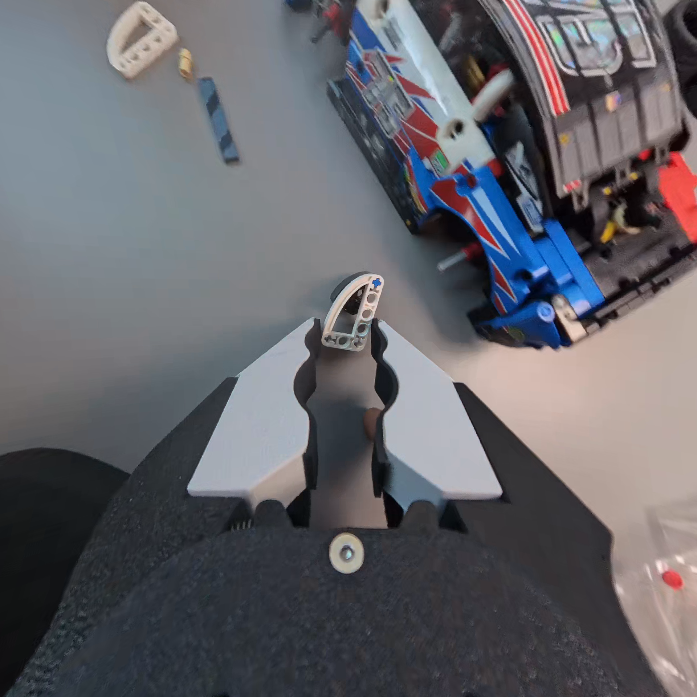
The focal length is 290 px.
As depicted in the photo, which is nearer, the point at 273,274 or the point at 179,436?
the point at 179,436

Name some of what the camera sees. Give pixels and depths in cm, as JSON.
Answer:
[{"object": "small white curved panel", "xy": [354, 320], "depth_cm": 15.8}]

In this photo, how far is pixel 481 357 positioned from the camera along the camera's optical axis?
0.545ft

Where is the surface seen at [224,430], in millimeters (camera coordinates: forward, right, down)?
(76, -32, 21)

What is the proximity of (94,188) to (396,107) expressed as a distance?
0.156 metres

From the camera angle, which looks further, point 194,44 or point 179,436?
point 194,44

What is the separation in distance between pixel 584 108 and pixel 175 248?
0.186 meters

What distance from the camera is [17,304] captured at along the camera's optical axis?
0.449 feet

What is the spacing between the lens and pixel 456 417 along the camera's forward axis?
0.265ft

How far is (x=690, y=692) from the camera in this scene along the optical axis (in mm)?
136

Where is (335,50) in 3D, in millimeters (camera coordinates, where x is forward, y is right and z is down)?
(174, -8, -177)

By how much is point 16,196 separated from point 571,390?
30.9 centimetres

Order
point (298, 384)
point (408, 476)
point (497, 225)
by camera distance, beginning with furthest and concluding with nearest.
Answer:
point (497, 225)
point (298, 384)
point (408, 476)

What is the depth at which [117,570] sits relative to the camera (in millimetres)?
51

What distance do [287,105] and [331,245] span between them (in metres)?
0.085

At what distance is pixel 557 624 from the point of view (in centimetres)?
4.2

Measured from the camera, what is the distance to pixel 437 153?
0.137 meters

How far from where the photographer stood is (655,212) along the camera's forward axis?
0.118 m
